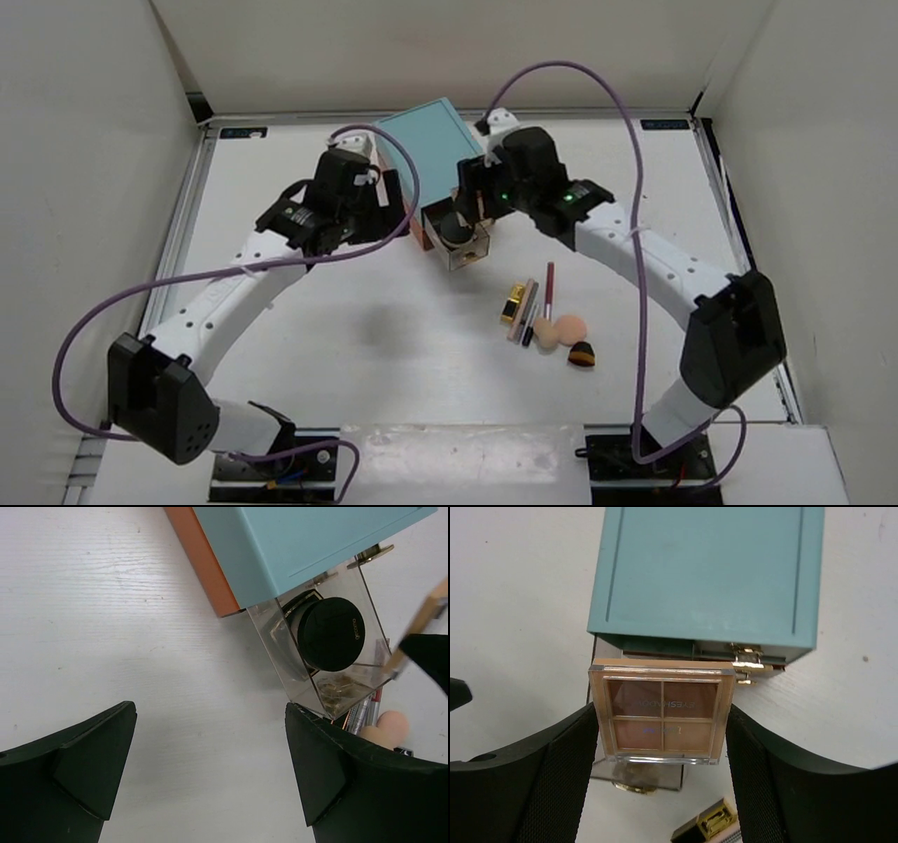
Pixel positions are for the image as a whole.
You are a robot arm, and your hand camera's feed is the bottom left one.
Query: What is the remaining forward travel for the fingers to reach the round black compact located at [330, 634]?
Result: 0.090 meters
Query: In image terms, is the round black compact located at [330, 634] left of the end effector? Yes or no?
Result: no
